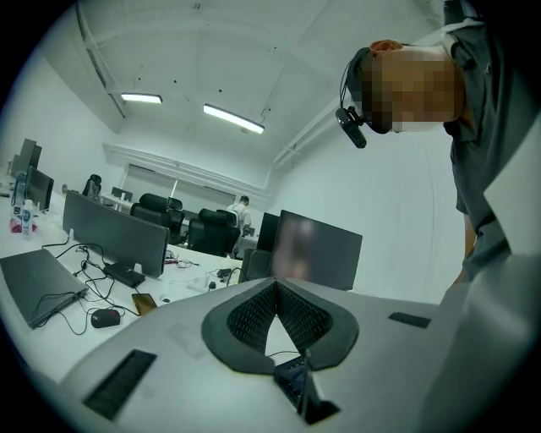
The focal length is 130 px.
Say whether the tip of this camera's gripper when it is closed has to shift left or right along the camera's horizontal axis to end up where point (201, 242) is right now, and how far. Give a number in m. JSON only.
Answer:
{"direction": "left", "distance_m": 0.865}

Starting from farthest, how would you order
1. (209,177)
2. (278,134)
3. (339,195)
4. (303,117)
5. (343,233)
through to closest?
(209,177) → (278,134) → (303,117) → (339,195) → (343,233)

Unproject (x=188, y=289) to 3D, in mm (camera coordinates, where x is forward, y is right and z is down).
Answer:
(475, -384, 338)

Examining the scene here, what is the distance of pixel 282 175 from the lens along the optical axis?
140.06 inches

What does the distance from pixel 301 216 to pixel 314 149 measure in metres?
2.39

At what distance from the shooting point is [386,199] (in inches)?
35.95

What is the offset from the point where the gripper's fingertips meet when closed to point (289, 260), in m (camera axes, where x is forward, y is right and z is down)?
(0.407, 0.066, 0.131)

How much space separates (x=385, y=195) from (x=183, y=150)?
4.02 metres

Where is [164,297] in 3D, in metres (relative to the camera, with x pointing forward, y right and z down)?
(0.358, -0.419, 0.317)

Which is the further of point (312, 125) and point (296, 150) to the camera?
point (296, 150)

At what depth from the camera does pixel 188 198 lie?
10.069 feet

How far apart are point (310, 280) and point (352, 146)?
5.774ft

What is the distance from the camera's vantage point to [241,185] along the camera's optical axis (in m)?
3.16

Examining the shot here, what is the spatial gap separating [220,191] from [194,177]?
78.2 cm

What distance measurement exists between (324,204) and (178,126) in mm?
3996

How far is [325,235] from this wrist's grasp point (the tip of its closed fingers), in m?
0.54

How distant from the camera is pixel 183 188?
3.02 m

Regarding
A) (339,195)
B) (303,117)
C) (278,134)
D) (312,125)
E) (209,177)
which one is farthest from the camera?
(209,177)

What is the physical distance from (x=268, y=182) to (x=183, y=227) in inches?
93.54

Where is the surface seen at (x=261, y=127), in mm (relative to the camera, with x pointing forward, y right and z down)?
(1966, -179, -1564)

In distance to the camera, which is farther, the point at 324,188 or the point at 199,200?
the point at 199,200

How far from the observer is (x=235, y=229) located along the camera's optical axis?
5.471ft

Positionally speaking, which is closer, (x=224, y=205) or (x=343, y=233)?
(x=343, y=233)

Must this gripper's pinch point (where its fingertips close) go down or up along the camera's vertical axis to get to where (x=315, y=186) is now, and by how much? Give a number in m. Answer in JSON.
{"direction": "up", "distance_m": 0.542}

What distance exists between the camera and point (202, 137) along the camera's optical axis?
281.1cm

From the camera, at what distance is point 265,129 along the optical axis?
2.59 m

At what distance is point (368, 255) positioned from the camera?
95.0cm
